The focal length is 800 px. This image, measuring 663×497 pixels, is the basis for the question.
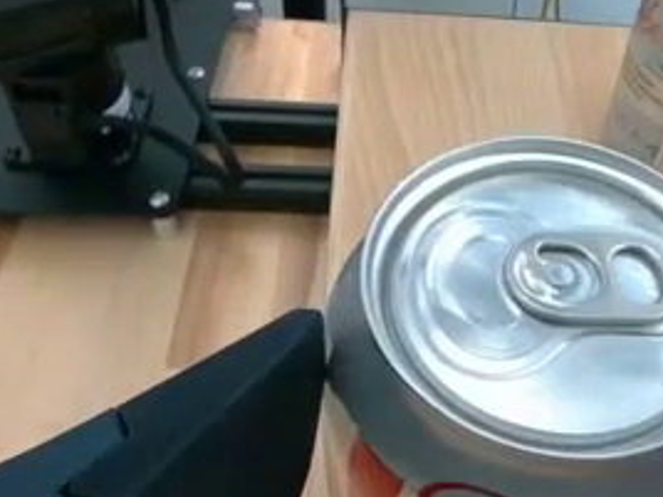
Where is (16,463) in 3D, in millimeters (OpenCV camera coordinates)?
(-25, 17, 73)

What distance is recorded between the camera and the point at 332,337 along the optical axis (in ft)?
0.370

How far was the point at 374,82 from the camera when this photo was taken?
324 mm

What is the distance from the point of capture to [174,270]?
0.451 meters

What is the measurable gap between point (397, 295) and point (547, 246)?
0.89 inches

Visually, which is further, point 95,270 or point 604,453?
point 95,270

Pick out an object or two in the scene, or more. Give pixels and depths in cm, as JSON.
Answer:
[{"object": "shelf", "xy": [456, 85], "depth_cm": 32.2}]

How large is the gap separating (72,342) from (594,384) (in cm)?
36.4

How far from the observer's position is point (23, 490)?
0.067m

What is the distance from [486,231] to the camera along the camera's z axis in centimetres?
11.3

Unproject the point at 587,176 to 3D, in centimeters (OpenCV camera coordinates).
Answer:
(4.0, -1.1, 12.0)

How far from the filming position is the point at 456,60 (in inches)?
13.05

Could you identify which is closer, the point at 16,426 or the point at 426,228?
the point at 426,228

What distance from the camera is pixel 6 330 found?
0.432m

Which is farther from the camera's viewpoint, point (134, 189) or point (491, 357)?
point (134, 189)

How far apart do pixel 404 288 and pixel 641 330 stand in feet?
0.106

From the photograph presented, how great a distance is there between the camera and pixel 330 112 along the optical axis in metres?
0.498

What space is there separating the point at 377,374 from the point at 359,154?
20.2 centimetres
